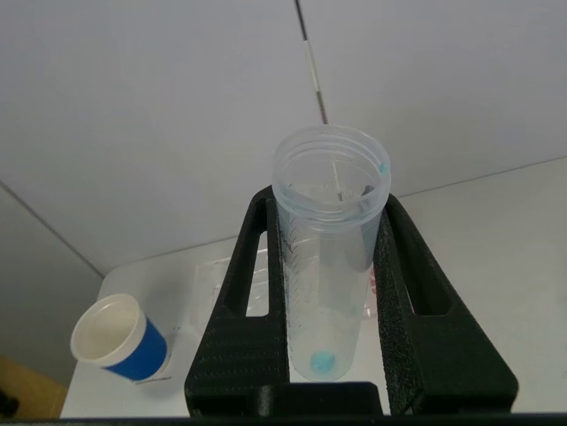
Input: Where along the depth axis is the nearly drained tube @ [329, 248], counting from the camera? Reply in plain English.
Output: The nearly drained tube @ [329, 248] sits about 4.4 inches away.
Input: How much distance separates the camera from the surface at [23, 313]? Reply in plain English.
Output: Somewhere near 31.2 inches.
Input: Checking: how far is the surface at [481, 172] from my camera right now? Reply in plain English.
Output: That's 20.9 inches.
Input: distance from camera to the surface at [175, 135]? Reply in plain English.
Output: It's 17.8 inches away.
Input: Measured from the camera, is the surface at [136, 230] farther than the surface at [84, 100]? (Y/N)
Output: Y.
Input: Find the depth of the surface at [452, 118]. Reply in plain English.
Output: Depth: 18.1 inches.
Input: Camera-to-surface at [89, 143] range? Reply in plain English.
Output: I'd say 18.0 inches.
